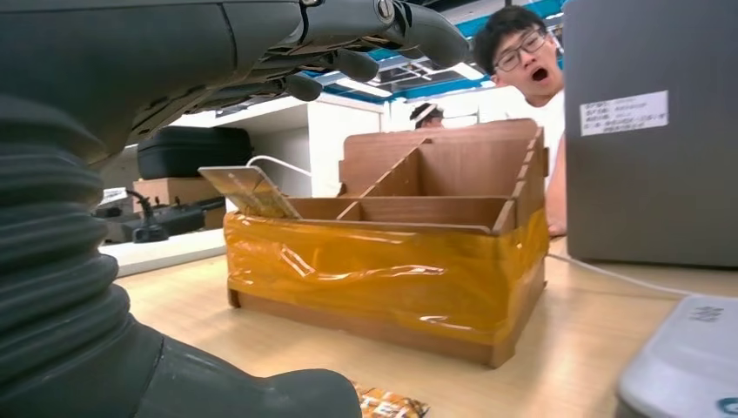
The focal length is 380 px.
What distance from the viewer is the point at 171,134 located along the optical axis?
732 mm

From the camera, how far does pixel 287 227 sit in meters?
0.23

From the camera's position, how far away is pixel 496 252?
0.540 ft

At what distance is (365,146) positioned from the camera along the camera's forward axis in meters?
0.36
